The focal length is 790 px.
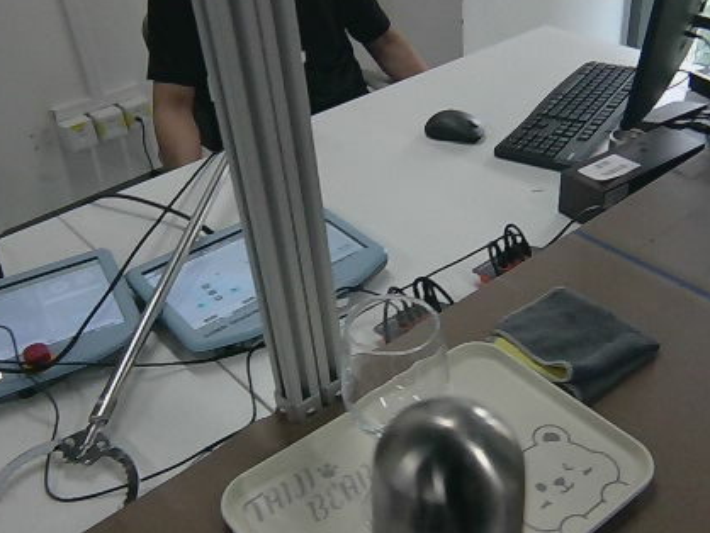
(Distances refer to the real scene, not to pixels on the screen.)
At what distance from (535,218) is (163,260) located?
1.762ft

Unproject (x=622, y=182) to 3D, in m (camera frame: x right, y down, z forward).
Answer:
(0.377, -0.119, 1.102)

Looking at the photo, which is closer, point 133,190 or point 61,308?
point 61,308

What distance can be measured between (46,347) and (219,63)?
54.2 cm

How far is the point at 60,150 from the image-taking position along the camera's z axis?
2547 mm

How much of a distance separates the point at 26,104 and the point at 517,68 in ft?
5.063

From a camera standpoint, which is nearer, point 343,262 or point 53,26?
point 343,262

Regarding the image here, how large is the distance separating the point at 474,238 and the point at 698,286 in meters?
0.358

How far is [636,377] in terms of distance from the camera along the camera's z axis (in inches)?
28.73

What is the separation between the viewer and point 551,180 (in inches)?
49.10

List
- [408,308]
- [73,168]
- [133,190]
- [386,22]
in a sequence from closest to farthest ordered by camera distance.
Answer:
[408,308]
[133,190]
[386,22]
[73,168]

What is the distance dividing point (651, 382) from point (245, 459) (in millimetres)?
376

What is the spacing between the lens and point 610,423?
0.675m

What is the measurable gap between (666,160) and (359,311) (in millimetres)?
782

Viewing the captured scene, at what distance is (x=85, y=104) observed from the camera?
8.326ft

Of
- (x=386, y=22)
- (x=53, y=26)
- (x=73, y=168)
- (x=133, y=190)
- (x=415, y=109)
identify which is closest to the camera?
(x=133, y=190)

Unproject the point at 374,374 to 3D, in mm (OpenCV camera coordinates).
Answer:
(13, 69, 507)

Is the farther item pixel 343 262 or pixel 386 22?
pixel 386 22

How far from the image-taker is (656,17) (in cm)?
97.3

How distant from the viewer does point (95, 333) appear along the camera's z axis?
38.40 inches

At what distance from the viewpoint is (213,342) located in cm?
94.6

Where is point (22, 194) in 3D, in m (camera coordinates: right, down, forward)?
(-1.041, -0.226, 2.529)

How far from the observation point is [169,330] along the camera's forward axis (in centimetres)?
98.5
